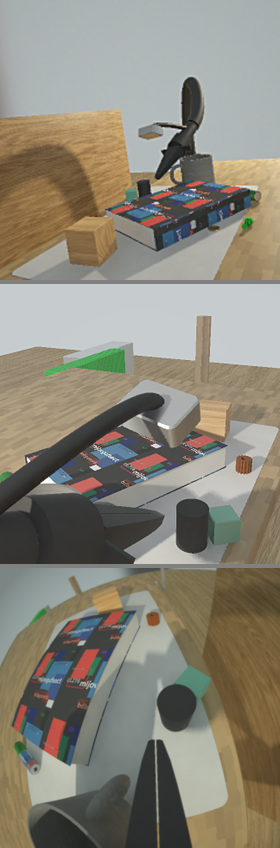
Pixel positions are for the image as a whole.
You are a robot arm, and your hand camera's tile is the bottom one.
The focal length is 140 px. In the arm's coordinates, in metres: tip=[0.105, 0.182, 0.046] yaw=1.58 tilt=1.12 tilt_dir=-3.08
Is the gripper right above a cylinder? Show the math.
Cylinder: pixel (176, 707)
Where the gripper would land if it went straight down: (160, 747)
Offset right in the picture ≈ 0.018 m
Offset up in the picture ≈ 0.027 m
Picture right, in the arm's axes = (cos(yaw), sin(yaw)) = (cos(1.58), sin(1.58)) = (-0.009, 1.000)
Picture up, in the arm's axes = (-sin(yaw), cos(yaw)) = (-1.000, -0.009)
Move = offset right · picture right + offset up · picture up = 0.018 · (-0.009, 1.000) + 0.027 · (-1.000, -0.009) = (-0.027, 0.018) m
New position = tip + move = (0.105, 0.182) + (-0.027, 0.018) = (0.078, 0.200) m
Distance to move = √((-0.027)² + 0.018²) = 0.032 m
Lined up (within 0.02 m)? 0.032 ≥ 0.02, so no
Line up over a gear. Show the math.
Gear: pixel (153, 618)
Where the gripper would land if it went straight down: (160, 747)
Offset right in the picture ≈ 0.001 m
Offset up in the picture ≈ 0.198 m
Picture right, in the arm's axes = (cos(yaw), sin(yaw)) = (cos(1.58), sin(1.58)) = (-0.009, 1.000)
Picture up, in the arm's axes = (-sin(yaw), cos(yaw)) = (-1.000, -0.009)
Move = offset right · picture right + offset up · picture up = 0.001 · (-0.009, 1.000) + 0.198 · (-1.000, -0.009) = (-0.198, -0.001) m
New position = tip + move = (0.105, 0.182) + (-0.198, -0.001) = (-0.093, 0.181) m
Distance to move = √((-0.198)² + (-0.001)²) = 0.198 m
Lined up to begin with (within 0.02 m)? 0.198 ≥ 0.02, so no
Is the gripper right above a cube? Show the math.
Cube: pixel (194, 681)
Where the gripper would land if it went straight down: (160, 747)
Offset right in the picture ≈ 0.041 m
Offset up in the picture ≈ 0.059 m
Picture right, in the arm's axes = (cos(yaw), sin(yaw)) = (cos(1.58), sin(1.58)) = (-0.009, 1.000)
Picture up, in the arm's axes = (-sin(yaw), cos(yaw)) = (-1.000, -0.009)
Move = offset right · picture right + offset up · picture up = 0.041 · (-0.009, 1.000) + 0.059 · (-1.000, -0.009) = (-0.059, 0.040) m
New position = tip + move = (0.105, 0.182) + (-0.059, 0.040) = (0.046, 0.222) m
Distance to move = √((-0.059)² + 0.040²) = 0.071 m
Lined up (within 0.02 m)? 0.071 ≥ 0.02, so no
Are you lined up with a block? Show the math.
Block: pixel (107, 600)
Where the gripper would land if it went straight down: (160, 747)
Offset right in the picture ≈ -0.088 m
Offset up in the picture ≈ 0.273 m
Picture right, in the arm's axes = (cos(yaw), sin(yaw)) = (cos(1.58), sin(1.58)) = (-0.009, 1.000)
Picture up, in the arm's axes = (-sin(yaw), cos(yaw)) = (-1.000, -0.009)
Move = offset right · picture right + offset up · picture up = -0.088 · (-0.009, 1.000) + 0.273 · (-1.000, -0.009) = (-0.272, -0.090) m
New position = tip + move = (0.105, 0.182) + (-0.272, -0.090) = (-0.167, 0.092) m
Distance to move = √((-0.272)² + (-0.090)²) = 0.287 m
Lined up (within 0.02 m)? 0.287 ≥ 0.02, so no
